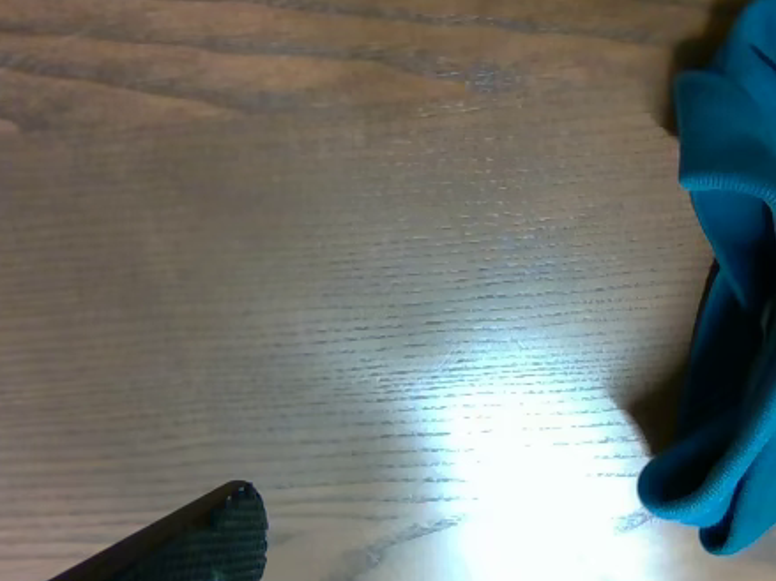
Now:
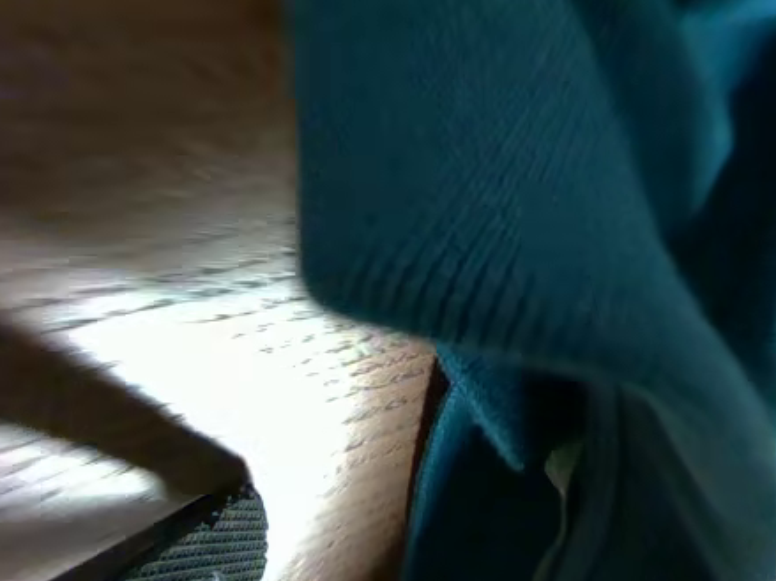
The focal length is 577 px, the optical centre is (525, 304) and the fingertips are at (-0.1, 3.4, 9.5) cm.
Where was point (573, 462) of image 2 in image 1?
[769, 311]
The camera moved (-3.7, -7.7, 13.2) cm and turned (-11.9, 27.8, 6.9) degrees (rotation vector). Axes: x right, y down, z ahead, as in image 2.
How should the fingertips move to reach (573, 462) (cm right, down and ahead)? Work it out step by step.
In image 1: (769, 311)
Lens distortion: small
With the camera's turn undone = (769, 311) rotated by (11.9, -27.8, -6.9) degrees = (469, 180)
Shift in y = 180 - 462 = -282 px
Pixels from centre = 180 - 304 = -124 px
Depth = (focal length × move down - pixels from centre × move ahead) / shift = (577 × (-7.7) - (-124) × 13.2) / (-282) = (-4442.9 - (-1636.8)) / (-282) = -2806.1 / (-282) = 10.0 cm
Right of the camera = (x - centre x) × depth / focal length = (573 - 525) × 10.0 / 577 = 0.8 cm
Down from the camera = (y - centre y) × depth / focal length = (462 - 304) × 10.0 / 577 = 2.7 cm
From the fingertips = (right, down, depth) - fingertips = (0.8, 2.7, 10.0) - (-0.1, 3.4, 9.5) = (0.9, -0.7, 0.5) cm
If I closed now, would that point be between the fingertips? maybe
